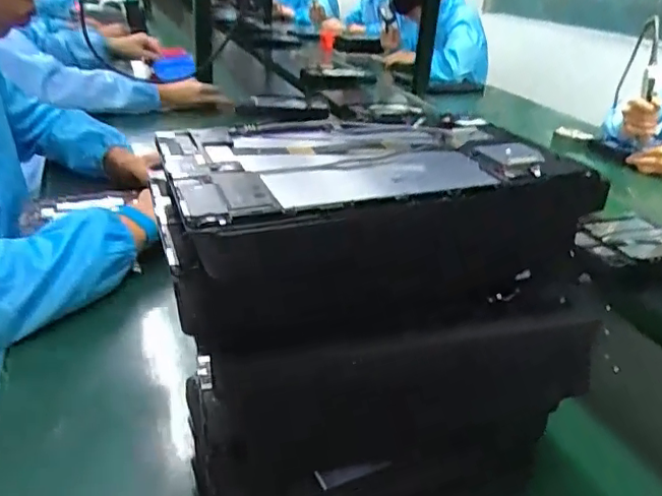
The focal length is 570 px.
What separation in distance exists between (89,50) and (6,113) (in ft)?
5.588

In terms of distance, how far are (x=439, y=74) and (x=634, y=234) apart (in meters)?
1.391

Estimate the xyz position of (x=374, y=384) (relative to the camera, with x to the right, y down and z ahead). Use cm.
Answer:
(2.7, 8.3, 34.7)

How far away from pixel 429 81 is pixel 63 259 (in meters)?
1.735

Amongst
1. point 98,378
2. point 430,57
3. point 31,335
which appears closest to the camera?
point 98,378

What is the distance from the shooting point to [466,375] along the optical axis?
36.3 centimetres

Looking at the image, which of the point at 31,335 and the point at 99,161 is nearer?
the point at 31,335

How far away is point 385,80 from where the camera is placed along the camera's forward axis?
2.710 meters

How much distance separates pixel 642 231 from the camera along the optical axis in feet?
3.019

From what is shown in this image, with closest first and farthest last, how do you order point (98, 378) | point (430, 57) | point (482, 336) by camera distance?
1. point (482, 336)
2. point (98, 378)
3. point (430, 57)

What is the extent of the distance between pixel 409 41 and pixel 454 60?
8.39 inches

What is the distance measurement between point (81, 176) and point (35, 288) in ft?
1.988

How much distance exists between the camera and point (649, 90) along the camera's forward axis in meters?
1.289

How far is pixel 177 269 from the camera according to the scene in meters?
0.278

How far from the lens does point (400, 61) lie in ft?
8.429

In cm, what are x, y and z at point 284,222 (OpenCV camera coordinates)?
(-2.1, -1.2, 26.9)

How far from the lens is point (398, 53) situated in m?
2.532

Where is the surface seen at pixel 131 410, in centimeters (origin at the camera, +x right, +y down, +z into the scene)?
(-18.2, 14.9, 54.2)

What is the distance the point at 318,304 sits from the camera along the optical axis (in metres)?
0.305

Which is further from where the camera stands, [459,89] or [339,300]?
[459,89]

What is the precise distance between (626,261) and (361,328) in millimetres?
687

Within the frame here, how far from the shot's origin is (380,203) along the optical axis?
28.4cm

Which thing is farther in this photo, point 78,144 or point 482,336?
point 78,144
